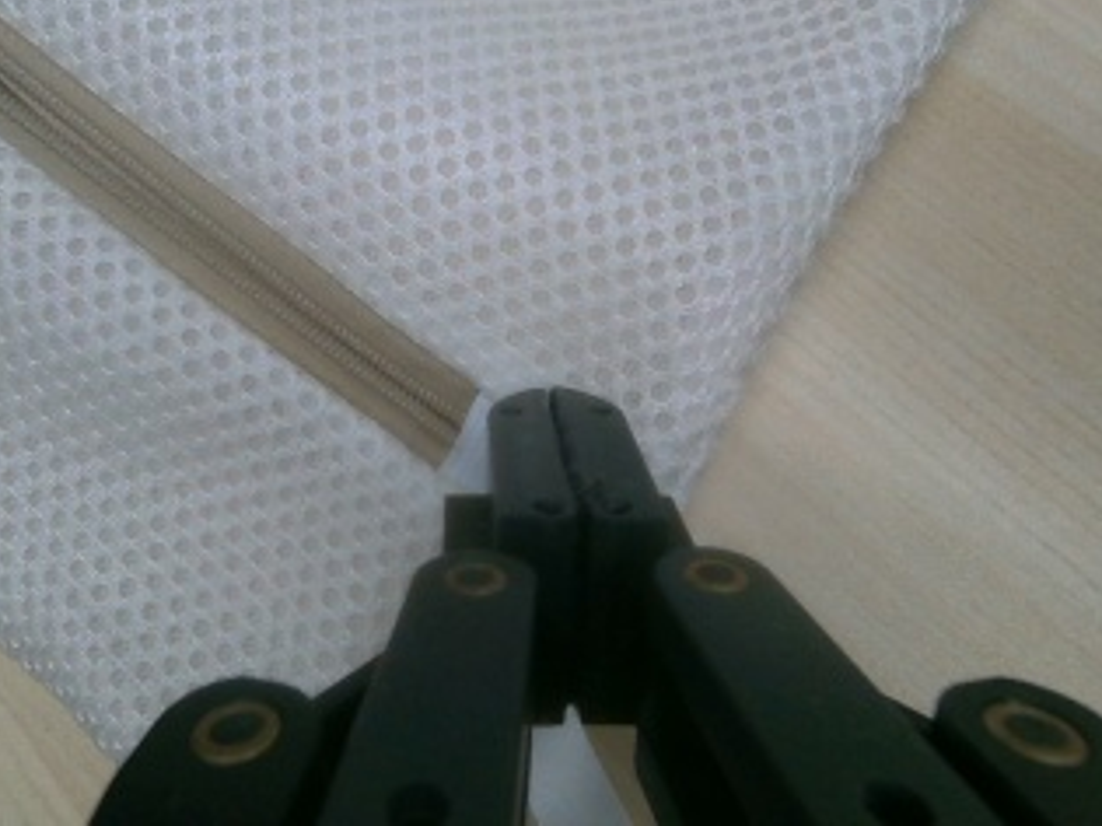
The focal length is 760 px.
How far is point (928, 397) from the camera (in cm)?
10.9
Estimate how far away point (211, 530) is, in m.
0.10
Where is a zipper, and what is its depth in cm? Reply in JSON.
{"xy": [159, 211], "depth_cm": 10.6}
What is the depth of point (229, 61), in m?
0.11
